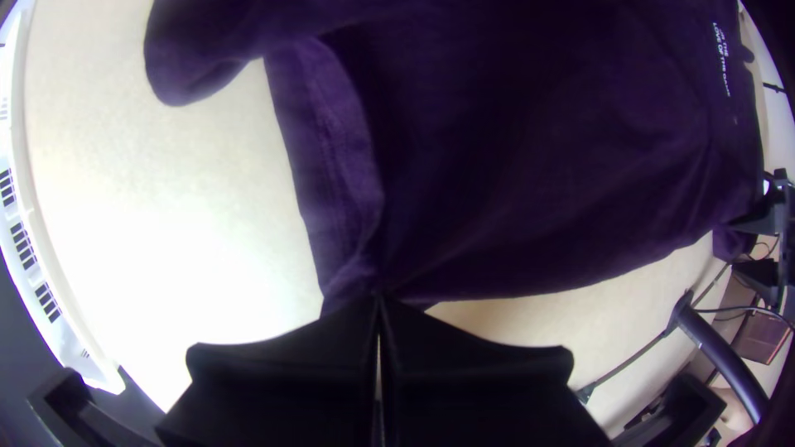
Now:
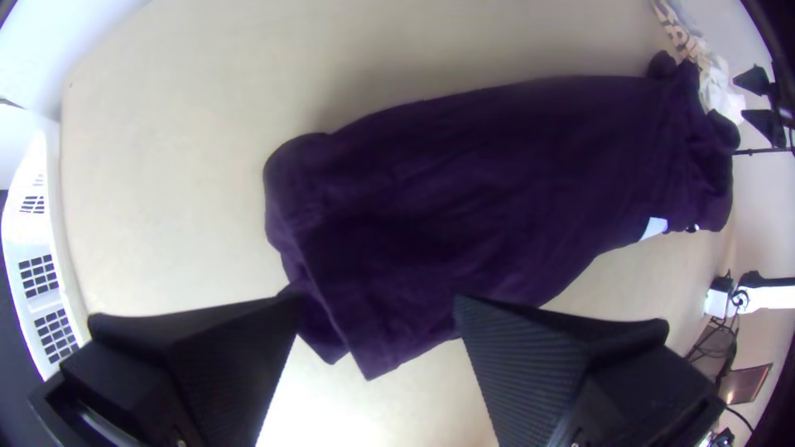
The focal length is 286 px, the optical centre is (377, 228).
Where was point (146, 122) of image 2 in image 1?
out of view
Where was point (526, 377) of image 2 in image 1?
on the gripper
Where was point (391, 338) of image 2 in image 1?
moved
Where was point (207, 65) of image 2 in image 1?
out of view
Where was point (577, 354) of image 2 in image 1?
on the gripper
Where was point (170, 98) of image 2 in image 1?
out of view
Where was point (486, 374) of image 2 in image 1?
on the gripper
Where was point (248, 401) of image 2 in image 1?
on the gripper
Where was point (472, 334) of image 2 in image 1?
on the gripper
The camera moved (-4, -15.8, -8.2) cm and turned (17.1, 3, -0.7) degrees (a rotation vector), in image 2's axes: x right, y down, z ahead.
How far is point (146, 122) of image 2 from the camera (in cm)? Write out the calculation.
In image 1: out of view, so can't triangulate
Estimated depth ~ 17.8 cm
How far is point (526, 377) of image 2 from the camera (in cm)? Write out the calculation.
In image 1: it moves with the camera, so can't triangulate
Estimated depth ~ 6.2 cm
